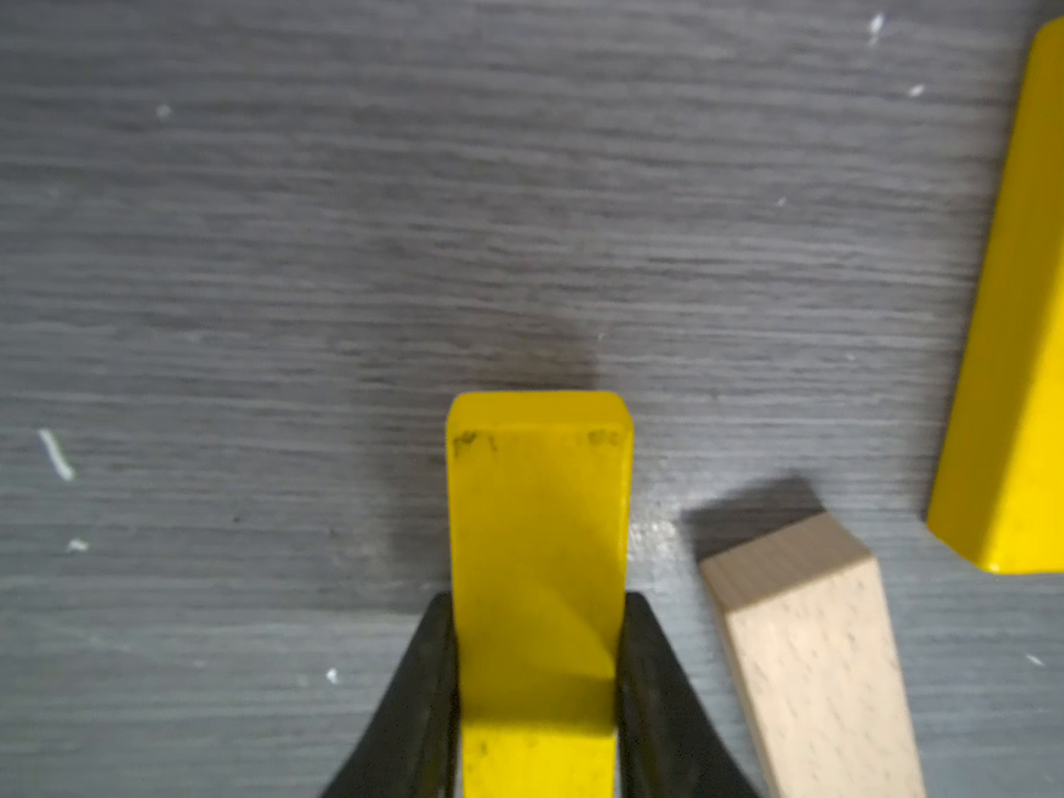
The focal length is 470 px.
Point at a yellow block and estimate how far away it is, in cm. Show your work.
Pixel: (538, 450)
Endpoints: (454, 595), (624, 595)
Apparent size = 624 − 454 = 170 px
Physical size ≈ 2.8 cm
Distance from the camera = focal length × physical size / apparent size = 470 × 2.8 / 170 = 7.7 cm
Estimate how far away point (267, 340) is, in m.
0.081
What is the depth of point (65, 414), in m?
0.082
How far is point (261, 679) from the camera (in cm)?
9.7
